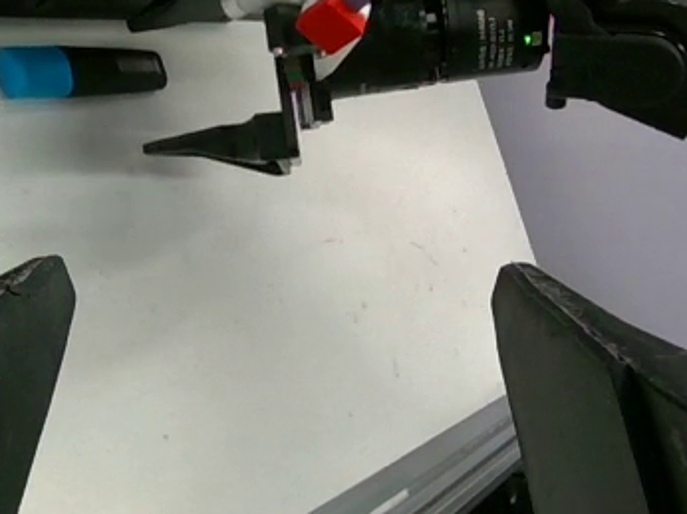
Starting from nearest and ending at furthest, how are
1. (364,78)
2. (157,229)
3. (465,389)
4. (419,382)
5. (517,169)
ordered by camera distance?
(364,78)
(157,229)
(419,382)
(465,389)
(517,169)

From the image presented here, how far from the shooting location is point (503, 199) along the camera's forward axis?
807mm

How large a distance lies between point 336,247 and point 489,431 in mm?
225

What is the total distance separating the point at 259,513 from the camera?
43.2 cm

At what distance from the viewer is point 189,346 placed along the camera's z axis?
42.2 cm

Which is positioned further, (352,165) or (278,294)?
(352,165)

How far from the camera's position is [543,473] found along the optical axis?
122 millimetres

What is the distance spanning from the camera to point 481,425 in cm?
65.3

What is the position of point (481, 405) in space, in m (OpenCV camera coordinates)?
(0.112, 0.121, 0.657)

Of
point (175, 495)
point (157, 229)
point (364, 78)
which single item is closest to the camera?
point (364, 78)

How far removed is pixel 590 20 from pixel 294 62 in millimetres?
126

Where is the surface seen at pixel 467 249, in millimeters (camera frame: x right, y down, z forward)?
(112, -8, 714)

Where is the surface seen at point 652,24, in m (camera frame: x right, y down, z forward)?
(0.129, -0.097, 0.324)

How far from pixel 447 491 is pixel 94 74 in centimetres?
38.6

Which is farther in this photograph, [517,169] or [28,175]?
[517,169]

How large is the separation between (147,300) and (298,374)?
0.120 metres

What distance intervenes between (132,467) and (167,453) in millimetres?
23

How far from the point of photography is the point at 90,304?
0.377 meters

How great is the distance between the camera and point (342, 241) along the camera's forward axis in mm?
562

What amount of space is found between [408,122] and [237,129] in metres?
0.350

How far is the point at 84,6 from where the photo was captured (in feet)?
1.315

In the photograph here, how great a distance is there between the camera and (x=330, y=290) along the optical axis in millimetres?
536

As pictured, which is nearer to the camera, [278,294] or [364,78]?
[364,78]
